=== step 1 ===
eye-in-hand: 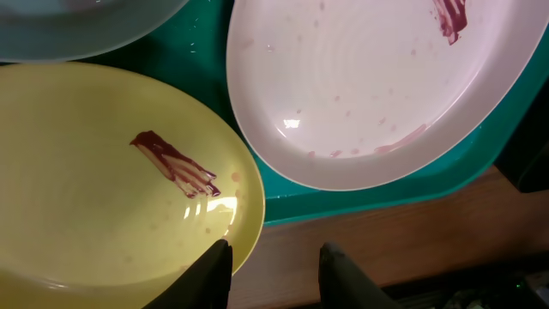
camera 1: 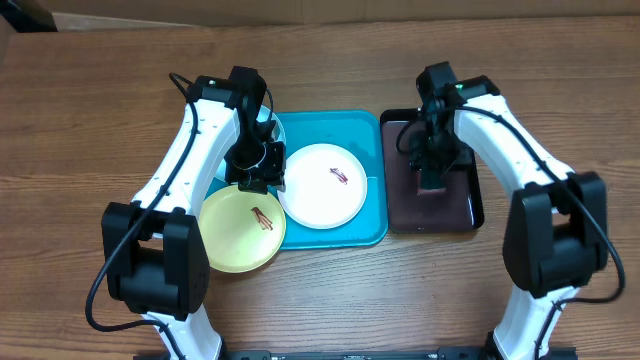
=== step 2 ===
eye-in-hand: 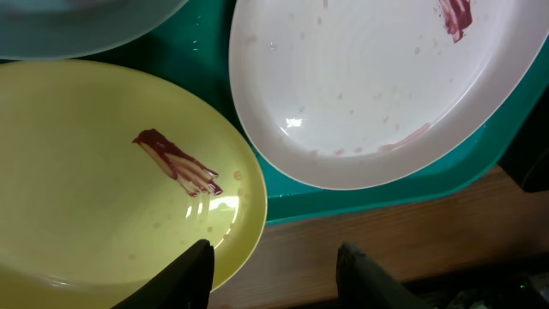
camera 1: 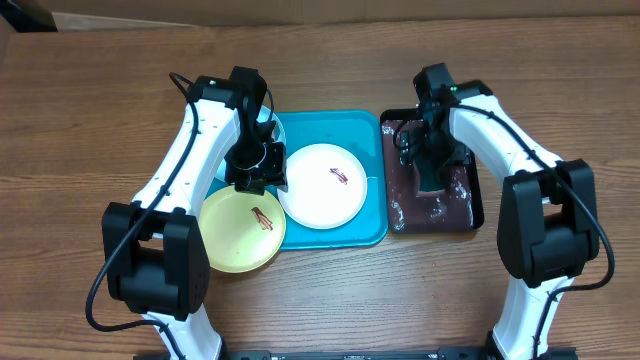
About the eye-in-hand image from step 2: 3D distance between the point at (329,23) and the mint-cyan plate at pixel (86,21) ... 11 cm
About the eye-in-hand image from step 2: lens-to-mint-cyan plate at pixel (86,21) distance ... 12 cm
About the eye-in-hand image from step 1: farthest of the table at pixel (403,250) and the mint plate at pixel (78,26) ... the table
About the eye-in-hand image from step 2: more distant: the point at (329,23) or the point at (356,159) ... the point at (356,159)
